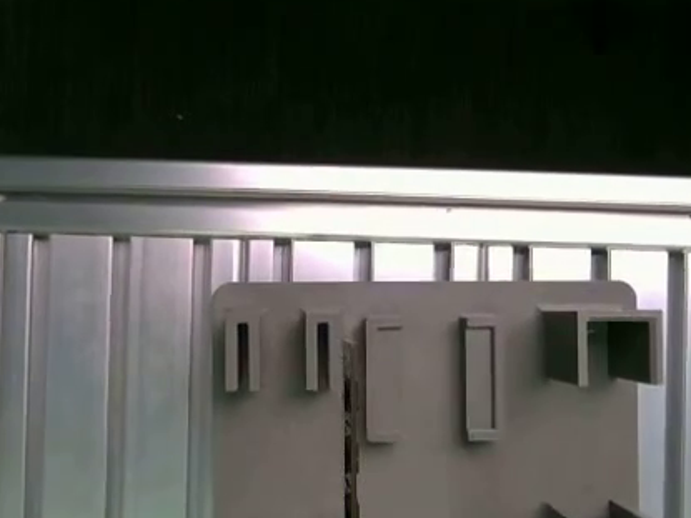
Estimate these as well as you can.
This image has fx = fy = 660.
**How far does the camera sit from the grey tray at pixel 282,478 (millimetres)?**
Roughly 309 millimetres.

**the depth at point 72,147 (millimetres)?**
It's roughly 1102 millimetres from the lens.

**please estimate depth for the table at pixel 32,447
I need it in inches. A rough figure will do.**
12 inches, roughly.

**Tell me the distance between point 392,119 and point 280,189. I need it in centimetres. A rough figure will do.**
85 centimetres

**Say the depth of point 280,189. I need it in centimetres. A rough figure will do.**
It's about 32 centimetres away.

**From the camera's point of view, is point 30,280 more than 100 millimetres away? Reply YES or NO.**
YES

